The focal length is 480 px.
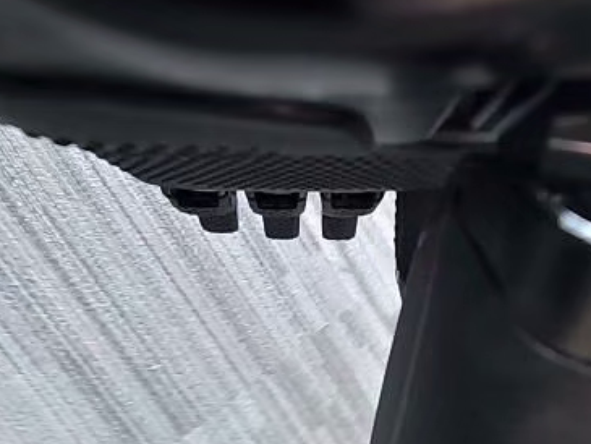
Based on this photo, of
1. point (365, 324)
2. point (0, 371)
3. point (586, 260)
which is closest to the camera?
point (586, 260)

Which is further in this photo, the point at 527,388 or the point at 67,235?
the point at 67,235

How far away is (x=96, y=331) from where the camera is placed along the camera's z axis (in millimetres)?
550

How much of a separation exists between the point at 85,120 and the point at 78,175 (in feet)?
1.84

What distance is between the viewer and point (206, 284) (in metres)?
0.61

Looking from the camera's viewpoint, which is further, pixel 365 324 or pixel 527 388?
pixel 365 324

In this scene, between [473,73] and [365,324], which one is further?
[365,324]

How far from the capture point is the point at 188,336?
585 millimetres

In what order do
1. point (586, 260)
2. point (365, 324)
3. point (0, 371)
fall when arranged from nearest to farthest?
1. point (586, 260)
2. point (0, 371)
3. point (365, 324)

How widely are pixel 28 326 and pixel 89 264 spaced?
90 mm

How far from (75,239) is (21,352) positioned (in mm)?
134

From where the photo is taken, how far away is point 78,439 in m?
0.52

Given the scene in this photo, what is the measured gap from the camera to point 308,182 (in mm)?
86

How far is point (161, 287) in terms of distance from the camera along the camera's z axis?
58.5cm

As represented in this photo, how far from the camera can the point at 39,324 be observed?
53.1 cm

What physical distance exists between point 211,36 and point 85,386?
0.57 meters

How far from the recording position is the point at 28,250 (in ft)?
1.78

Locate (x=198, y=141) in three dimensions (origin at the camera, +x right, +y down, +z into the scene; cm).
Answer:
(-1.2, -1.0, 6.3)

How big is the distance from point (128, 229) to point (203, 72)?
564 millimetres

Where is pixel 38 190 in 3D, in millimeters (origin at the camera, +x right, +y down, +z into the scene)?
(-280, -32, 557)

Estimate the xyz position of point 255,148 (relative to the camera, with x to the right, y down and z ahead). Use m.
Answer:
(-0.005, -0.009, 0.063)

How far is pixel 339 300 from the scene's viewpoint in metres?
0.67
